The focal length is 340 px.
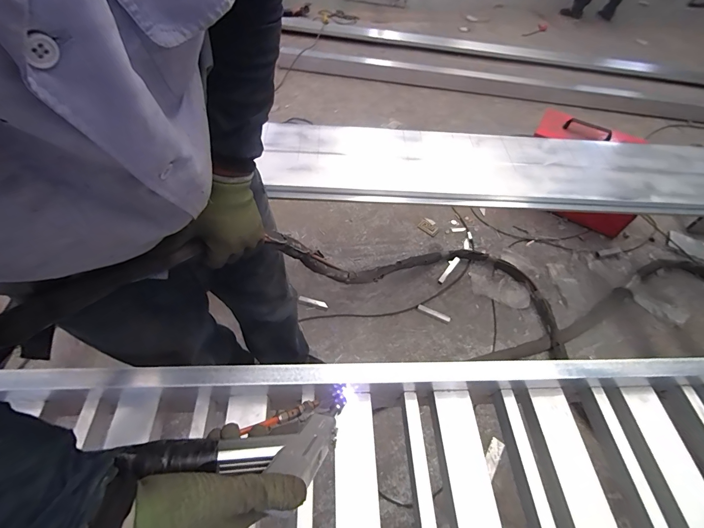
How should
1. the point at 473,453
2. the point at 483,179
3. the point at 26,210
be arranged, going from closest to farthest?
the point at 26,210 < the point at 473,453 < the point at 483,179

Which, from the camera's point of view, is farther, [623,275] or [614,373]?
[623,275]

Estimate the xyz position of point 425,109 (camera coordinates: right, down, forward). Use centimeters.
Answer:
(46.2, -97.2, 214.3)

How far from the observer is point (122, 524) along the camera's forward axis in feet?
0.856

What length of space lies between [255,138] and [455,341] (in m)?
1.051

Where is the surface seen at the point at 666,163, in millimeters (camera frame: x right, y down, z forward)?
(1042, -332, 1130)

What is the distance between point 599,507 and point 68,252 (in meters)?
0.707

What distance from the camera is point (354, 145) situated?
3.627ft

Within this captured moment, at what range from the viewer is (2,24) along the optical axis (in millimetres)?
128

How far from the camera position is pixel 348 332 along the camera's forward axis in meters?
1.247

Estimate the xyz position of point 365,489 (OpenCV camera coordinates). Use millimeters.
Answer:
(19, 321, 484)

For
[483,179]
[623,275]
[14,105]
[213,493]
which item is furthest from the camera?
[623,275]

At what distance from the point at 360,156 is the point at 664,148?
106.5cm

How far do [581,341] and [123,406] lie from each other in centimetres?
139.5

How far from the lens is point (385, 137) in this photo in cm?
111.2

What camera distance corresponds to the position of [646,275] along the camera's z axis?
1.480 meters

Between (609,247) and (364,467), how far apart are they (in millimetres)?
1609

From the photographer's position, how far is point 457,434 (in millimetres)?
534

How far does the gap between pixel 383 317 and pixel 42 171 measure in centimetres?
116.2

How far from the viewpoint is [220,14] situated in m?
0.208

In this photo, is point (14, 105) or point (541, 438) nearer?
point (14, 105)

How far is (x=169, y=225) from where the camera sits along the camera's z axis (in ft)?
1.109

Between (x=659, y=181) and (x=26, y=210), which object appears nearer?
(x=26, y=210)
